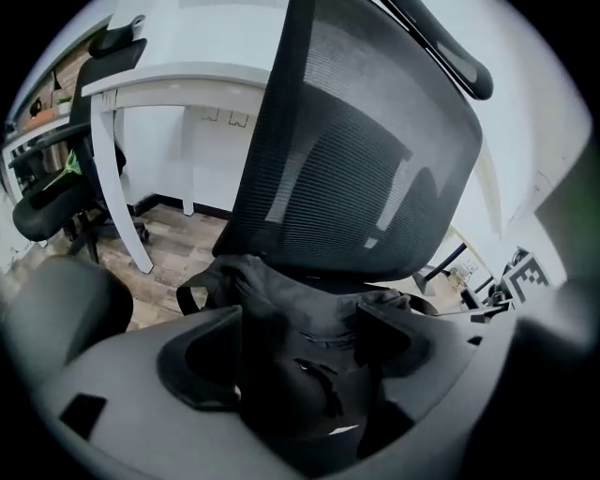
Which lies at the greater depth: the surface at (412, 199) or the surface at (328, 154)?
surface at (412, 199)
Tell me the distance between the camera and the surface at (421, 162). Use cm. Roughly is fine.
15
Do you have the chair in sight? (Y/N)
Y
